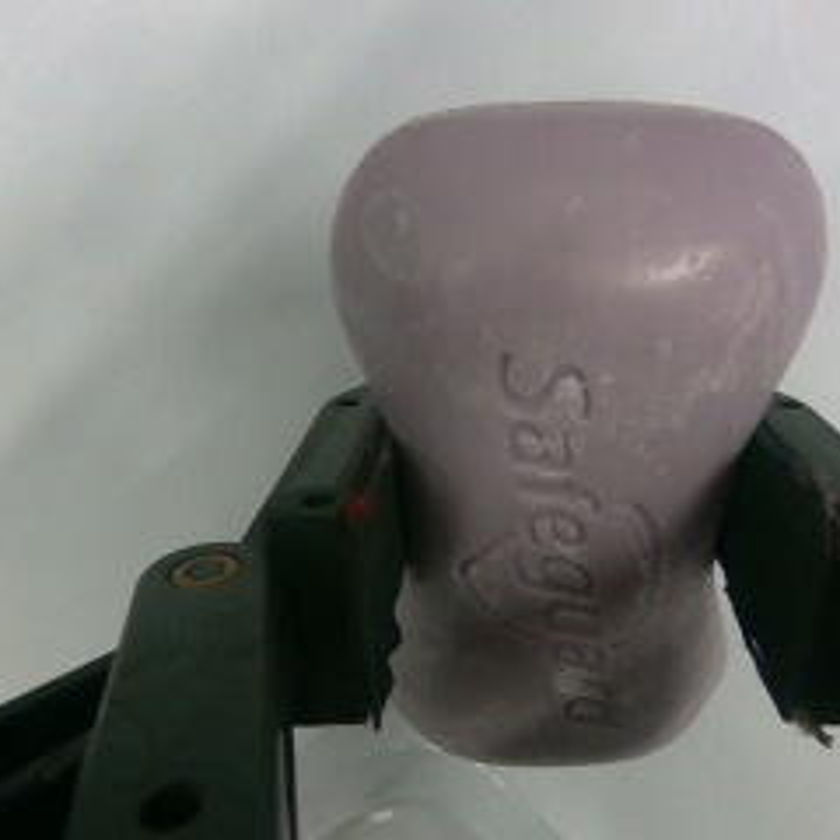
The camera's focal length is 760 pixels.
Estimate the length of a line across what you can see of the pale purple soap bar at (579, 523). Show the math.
Actual span ≈ 7.5 cm
Opposite edges: (579, 106), (579, 761)
Span in the image = 761 − 106 = 655 px
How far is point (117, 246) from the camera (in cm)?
14.3
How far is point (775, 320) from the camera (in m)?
0.08
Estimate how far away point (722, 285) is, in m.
0.07
